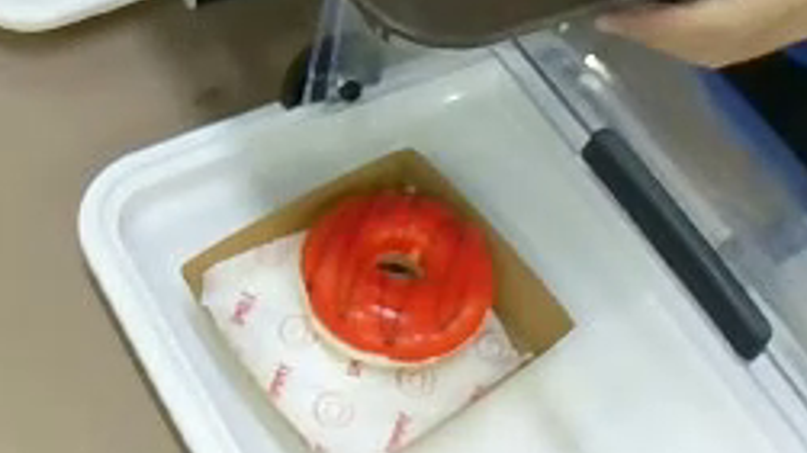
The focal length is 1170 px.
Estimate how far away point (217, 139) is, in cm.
58.4
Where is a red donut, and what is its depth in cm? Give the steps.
Pixel: (400, 274)
Endpoints: (303, 277), (493, 277)
Size in the image = 493 - 303 = 190 px
True size: about 9.0 cm
Distance = focal length * true size / size in the image = 1170 * 9.0 / 190 = 55.4 cm
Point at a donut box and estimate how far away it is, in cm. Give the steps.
Pixel: (358, 412)
Endpoints: (305, 195), (453, 417)
Size in the image = sqrt((453 - 305)^2 + (417 - 195)^2) = 267 px
True size: about 12.9 cm
Distance = focal length * true size / size in the image = 1170 * 12.9 / 267 = 56.5 cm
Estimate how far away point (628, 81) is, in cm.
65.6
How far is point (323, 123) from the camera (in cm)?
60.6
